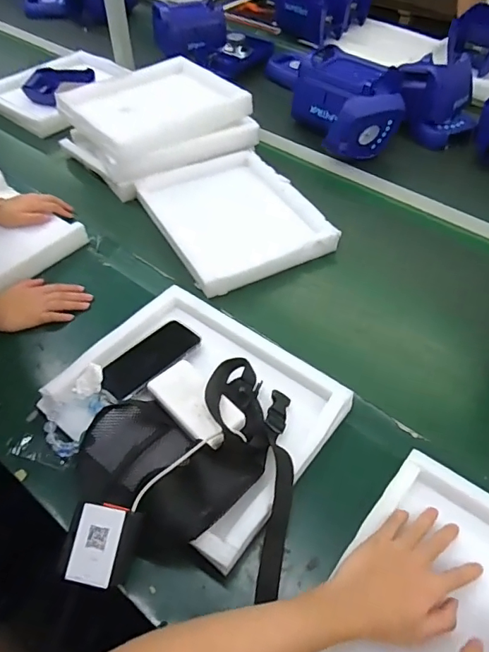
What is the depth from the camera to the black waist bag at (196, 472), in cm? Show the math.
Edges: (255, 374), (255, 604)
True size across the line of sight ≈ 29.4 cm
Size in the image = 604 - 374 = 230 px
Focal length ≈ 470 px
Depth = focal length · true size / size in the image = 470 · 29.4 / 230 = 60.1 cm
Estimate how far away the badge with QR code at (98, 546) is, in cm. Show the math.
Edges: (104, 506), (85, 585)
True size across the line of sight ≈ 9.1 cm
Size in the image = √((104 - 85)² + (585 - 506)²) = 81 px
Depth = focal length · true size / size in the image = 470 · 9.1 / 81 = 52.8 cm
